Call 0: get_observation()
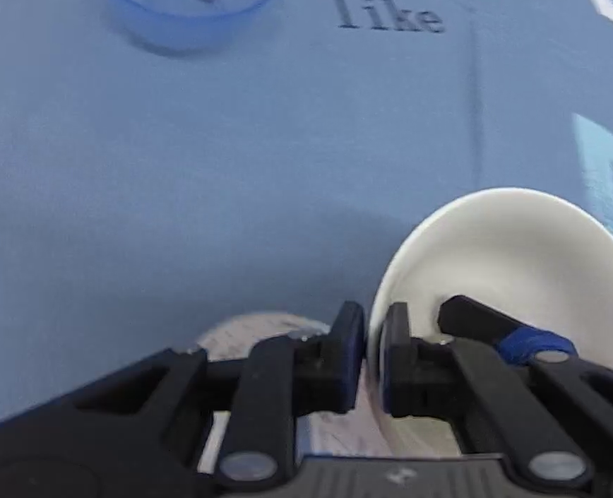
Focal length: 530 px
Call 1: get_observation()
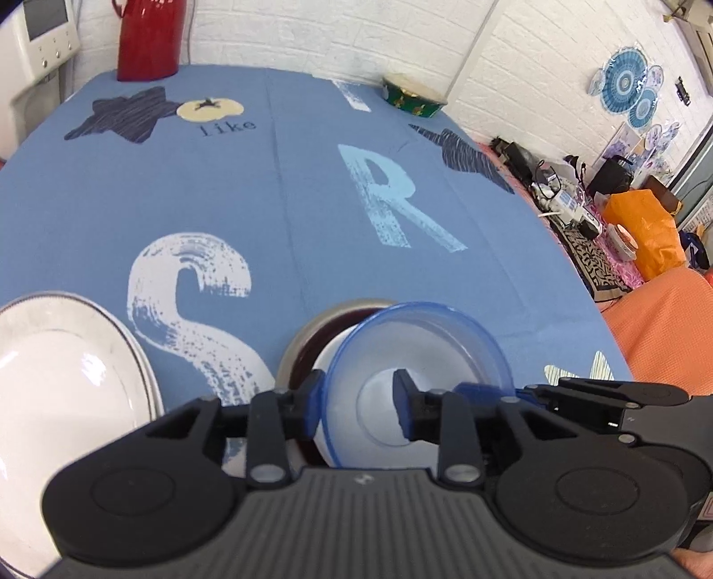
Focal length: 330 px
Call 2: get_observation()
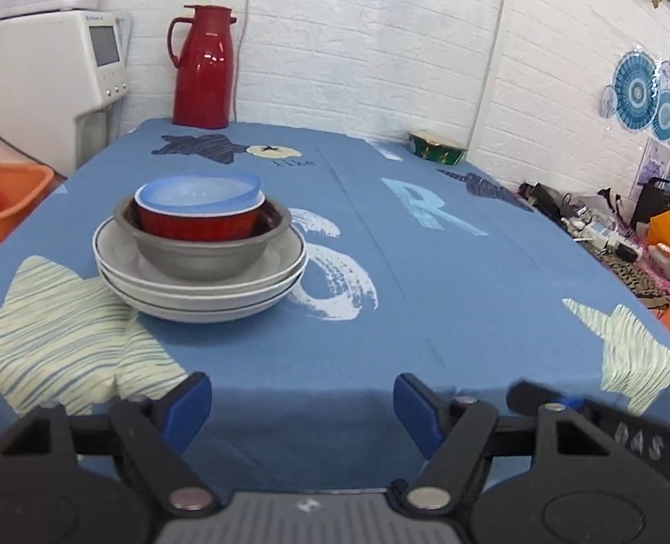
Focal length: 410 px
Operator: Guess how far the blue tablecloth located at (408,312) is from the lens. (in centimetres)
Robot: 36.0 centimetres
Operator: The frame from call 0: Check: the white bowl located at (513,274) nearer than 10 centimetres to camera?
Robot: No
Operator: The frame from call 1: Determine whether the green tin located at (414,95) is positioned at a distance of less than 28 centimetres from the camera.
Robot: No
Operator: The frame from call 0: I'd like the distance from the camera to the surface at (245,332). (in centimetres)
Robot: 22.4 centimetres
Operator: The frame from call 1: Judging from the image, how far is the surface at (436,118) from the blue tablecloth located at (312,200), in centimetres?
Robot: 52.2 centimetres
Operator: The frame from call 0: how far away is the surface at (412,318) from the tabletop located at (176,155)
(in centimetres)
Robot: 13.8 centimetres
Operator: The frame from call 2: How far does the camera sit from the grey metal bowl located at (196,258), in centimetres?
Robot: 26.9 centimetres
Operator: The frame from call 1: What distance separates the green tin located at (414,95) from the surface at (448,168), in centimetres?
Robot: 22.8 centimetres
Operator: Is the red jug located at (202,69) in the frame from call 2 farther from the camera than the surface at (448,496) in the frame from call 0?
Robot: Yes
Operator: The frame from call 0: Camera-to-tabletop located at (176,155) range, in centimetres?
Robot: 24.5 centimetres
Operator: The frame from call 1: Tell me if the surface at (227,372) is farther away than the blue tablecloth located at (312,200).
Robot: No
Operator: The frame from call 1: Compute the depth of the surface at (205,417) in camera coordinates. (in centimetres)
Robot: 8.0 centimetres
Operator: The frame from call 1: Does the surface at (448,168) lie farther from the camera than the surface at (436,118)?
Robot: No
